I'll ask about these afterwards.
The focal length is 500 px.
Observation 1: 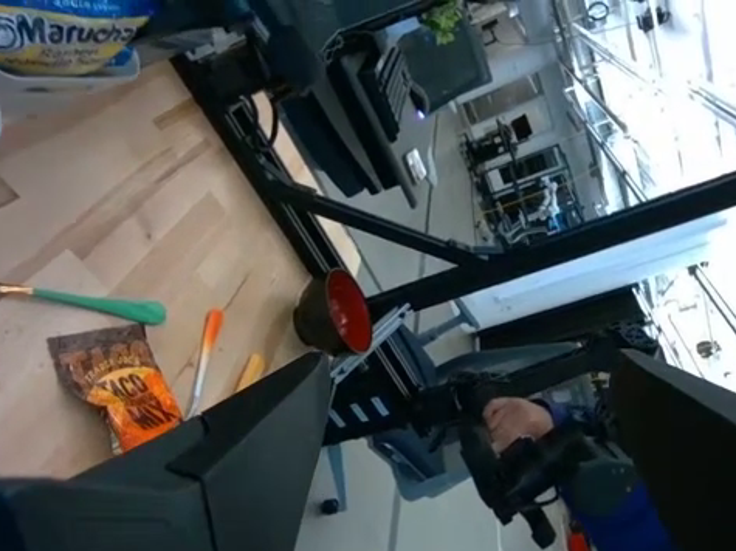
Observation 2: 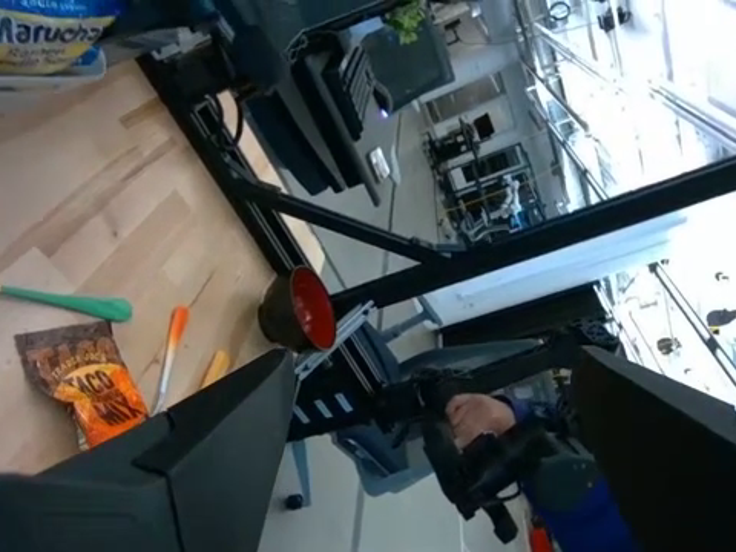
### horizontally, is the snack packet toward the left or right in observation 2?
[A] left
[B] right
A

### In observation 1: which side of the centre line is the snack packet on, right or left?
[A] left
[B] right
A

